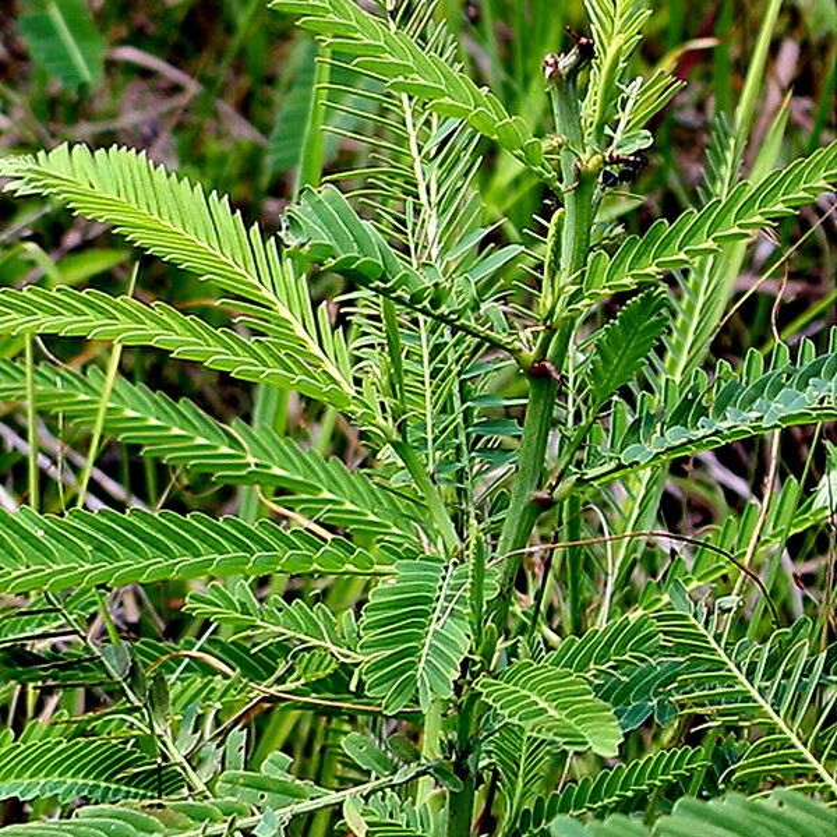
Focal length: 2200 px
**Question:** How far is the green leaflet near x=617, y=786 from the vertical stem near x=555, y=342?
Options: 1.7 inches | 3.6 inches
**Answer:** 3.6 inches

